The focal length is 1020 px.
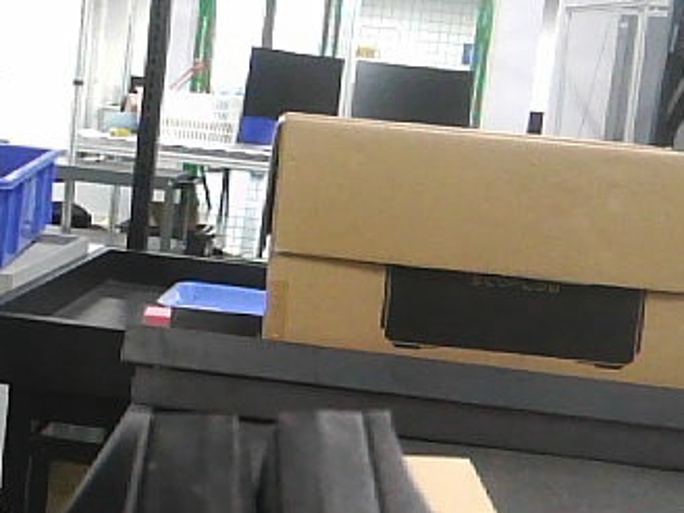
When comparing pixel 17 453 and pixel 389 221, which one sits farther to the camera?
pixel 17 453

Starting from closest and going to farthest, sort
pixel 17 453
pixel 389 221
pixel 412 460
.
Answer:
pixel 412 460 < pixel 389 221 < pixel 17 453

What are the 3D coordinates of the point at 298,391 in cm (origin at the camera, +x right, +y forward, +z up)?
(-4.2, 99.0, -12.9)

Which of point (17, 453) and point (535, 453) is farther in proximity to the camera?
point (17, 453)

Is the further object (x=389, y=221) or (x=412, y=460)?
(x=389, y=221)

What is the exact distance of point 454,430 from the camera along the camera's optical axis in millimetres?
1005

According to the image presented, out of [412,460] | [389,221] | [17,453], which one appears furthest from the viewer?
[17,453]

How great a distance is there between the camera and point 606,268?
1013 millimetres

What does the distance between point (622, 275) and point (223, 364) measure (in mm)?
389

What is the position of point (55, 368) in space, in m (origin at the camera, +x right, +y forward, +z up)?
(-0.395, 1.397, -0.156)

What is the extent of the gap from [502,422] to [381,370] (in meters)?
0.124

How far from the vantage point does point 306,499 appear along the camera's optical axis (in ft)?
0.293

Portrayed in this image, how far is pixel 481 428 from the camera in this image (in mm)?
1006

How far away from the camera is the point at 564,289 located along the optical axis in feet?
3.347

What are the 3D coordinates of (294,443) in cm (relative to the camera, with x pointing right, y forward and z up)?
(-0.5, 9.6, -1.7)

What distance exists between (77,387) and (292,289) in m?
0.533

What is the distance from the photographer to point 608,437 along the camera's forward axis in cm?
100.8

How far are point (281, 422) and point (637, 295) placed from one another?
970mm

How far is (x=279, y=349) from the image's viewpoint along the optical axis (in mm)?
978

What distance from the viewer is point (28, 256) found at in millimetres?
1765

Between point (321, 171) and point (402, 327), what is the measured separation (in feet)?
0.567

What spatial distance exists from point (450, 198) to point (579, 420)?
0.239 meters

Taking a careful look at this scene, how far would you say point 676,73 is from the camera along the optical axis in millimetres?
1995
